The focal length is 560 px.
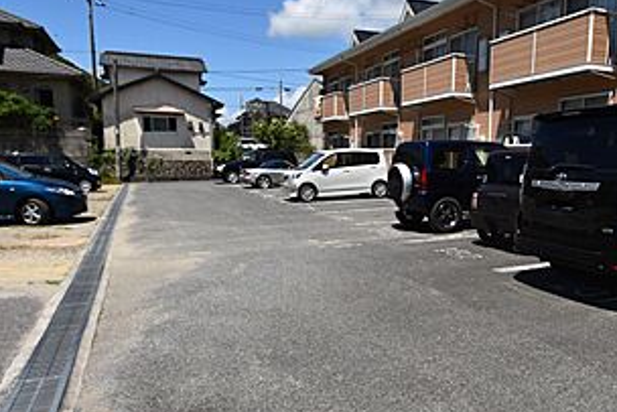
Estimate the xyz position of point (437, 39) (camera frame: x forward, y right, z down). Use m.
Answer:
(20.78, 4.96, -6.26)

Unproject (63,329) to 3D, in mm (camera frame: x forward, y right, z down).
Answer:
(5352, -2114, 1112)

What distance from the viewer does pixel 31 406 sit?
3692 millimetres

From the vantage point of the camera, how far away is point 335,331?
480 centimetres

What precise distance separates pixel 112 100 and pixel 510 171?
33.5 m

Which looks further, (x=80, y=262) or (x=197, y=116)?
(x=197, y=116)

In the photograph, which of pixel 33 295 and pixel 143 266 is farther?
pixel 143 266

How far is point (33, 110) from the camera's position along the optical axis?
103ft

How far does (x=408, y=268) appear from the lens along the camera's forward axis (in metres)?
7.16

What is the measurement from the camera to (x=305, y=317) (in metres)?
5.27

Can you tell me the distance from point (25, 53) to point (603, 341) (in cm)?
3783

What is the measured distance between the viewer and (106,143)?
38.2 meters

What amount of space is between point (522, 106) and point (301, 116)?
45.4m

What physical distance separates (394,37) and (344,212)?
1124 centimetres

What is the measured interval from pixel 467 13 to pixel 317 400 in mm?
17455

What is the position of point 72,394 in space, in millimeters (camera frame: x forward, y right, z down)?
(3877, -1491, 1232)

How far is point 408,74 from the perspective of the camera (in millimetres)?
20528

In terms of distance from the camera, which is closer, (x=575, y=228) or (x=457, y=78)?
(x=575, y=228)

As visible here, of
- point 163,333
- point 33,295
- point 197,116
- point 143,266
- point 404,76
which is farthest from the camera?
point 197,116

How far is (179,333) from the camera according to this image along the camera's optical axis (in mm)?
5010

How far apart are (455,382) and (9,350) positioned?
11.8 feet

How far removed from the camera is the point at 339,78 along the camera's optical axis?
33235mm

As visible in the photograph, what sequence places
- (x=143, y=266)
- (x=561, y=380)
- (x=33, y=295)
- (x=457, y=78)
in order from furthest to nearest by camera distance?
(x=457, y=78) → (x=143, y=266) → (x=33, y=295) → (x=561, y=380)
